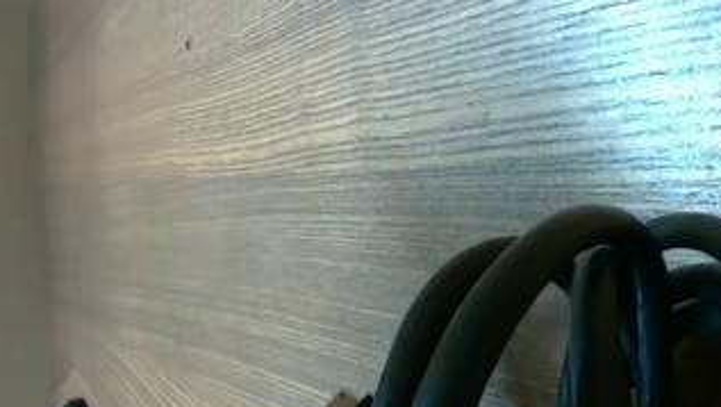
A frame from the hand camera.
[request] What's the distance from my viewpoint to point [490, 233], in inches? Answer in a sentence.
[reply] Relative to the camera, point [490, 233] sits at a depth of 7.4 in.
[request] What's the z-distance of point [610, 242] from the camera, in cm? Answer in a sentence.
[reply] The distance between the lens and point [610, 242] is 10.0 cm.
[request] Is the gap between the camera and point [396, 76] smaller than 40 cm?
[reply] Yes.
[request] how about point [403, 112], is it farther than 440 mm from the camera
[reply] No.
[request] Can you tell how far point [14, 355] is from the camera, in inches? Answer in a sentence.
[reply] The z-distance from the camera to point [14, 355] is 31.3 in.
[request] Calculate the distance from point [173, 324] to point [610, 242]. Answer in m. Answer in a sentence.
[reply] Point [173, 324] and point [610, 242] are 0.364 m apart.
